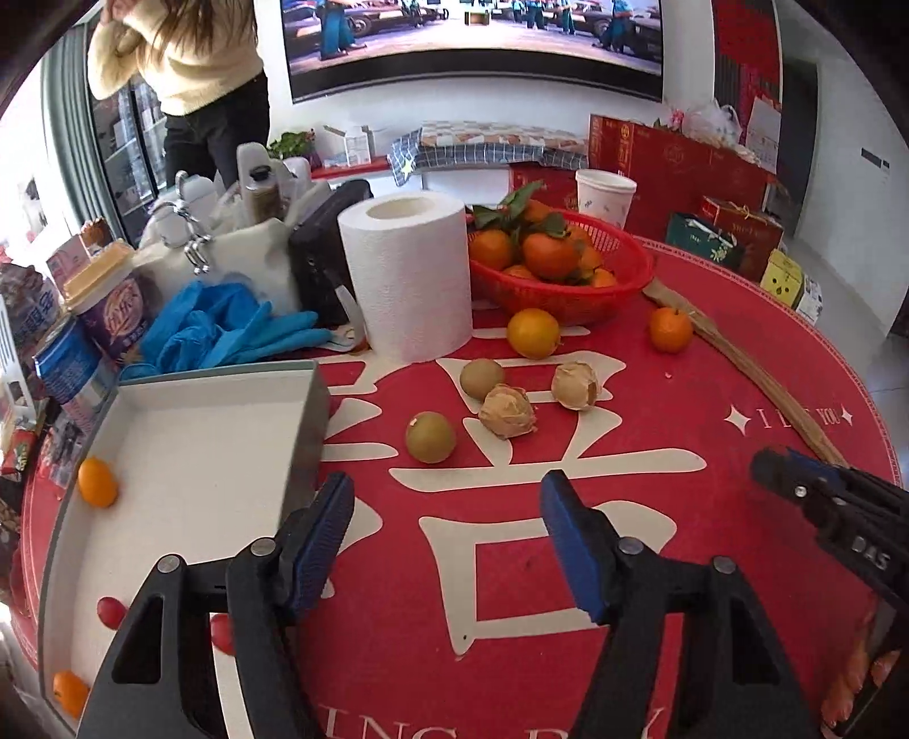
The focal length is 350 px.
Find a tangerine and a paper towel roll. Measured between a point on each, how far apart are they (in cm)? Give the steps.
Tangerine: pixel (671, 328), depth ~ 21.8 cm
Paper towel roll: pixel (411, 273), depth ~ 19.4 cm
Difference in the image plane ~ 18.9 cm
Depth difference = 21.8 - 19.4 = 2.4 cm
Total distance = sqrt(difference in the image plane**2 + depth difference**2) = sqrt(18.9**2 + 2.4**2) = 19.1 cm
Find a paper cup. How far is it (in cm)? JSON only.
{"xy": [604, 196], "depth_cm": 30.5}
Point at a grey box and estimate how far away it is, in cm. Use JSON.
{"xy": [194, 449], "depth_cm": 19.5}
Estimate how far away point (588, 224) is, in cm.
30.3
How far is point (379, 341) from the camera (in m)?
0.237
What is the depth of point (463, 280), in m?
0.221
